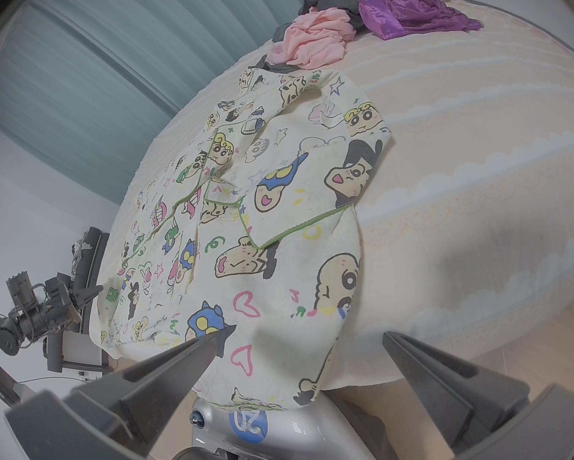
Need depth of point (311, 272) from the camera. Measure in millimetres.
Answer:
101 mm.
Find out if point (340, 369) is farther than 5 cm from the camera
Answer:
Yep.
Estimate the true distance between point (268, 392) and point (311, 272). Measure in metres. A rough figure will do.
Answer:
0.08 m.
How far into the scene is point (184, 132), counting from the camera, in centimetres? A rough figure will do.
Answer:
56 cm.
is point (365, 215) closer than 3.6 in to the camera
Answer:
Nope.
